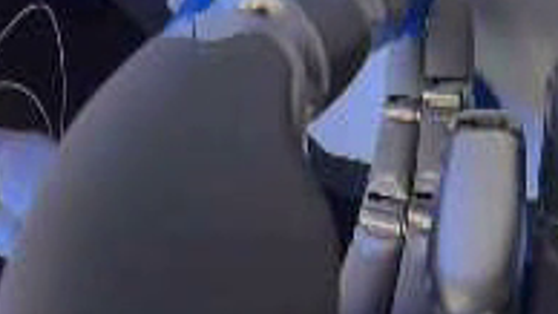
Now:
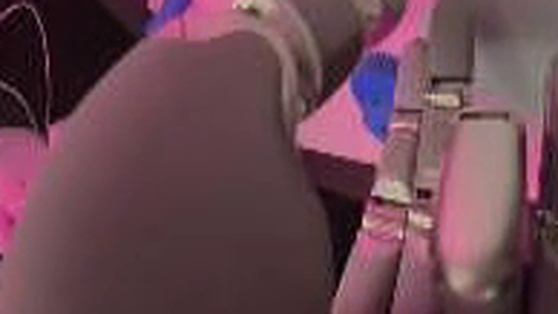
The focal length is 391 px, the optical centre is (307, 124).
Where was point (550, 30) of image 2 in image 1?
out of view
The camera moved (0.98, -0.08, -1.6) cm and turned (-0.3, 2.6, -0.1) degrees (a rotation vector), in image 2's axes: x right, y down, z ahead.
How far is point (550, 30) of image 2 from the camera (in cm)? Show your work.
In image 1: out of view, so can't triangulate
Depth ≈ 11.2 cm
